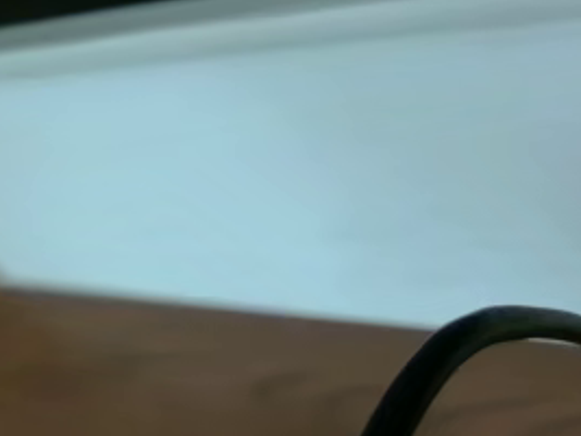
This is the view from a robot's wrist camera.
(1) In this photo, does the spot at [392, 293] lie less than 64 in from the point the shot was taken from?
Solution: Yes
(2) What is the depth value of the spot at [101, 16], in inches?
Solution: It's roughly 25.1 in from the lens.
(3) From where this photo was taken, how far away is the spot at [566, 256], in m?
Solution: About 0.575 m from the camera.
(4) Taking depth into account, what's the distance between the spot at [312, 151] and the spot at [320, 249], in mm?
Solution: I get 137 mm.
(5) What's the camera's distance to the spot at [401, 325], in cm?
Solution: I'd say 74.7 cm.
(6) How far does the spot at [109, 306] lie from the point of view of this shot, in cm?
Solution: About 94.6 cm from the camera.
